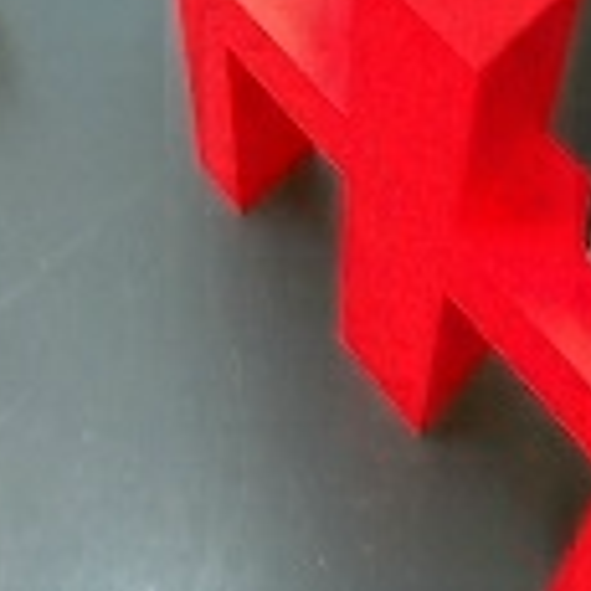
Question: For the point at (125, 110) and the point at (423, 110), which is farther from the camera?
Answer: the point at (125, 110)

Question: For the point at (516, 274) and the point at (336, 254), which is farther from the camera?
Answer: the point at (336, 254)

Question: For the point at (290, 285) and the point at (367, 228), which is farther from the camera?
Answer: the point at (290, 285)

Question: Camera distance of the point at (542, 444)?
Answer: 206 mm

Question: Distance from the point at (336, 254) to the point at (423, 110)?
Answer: 93 mm

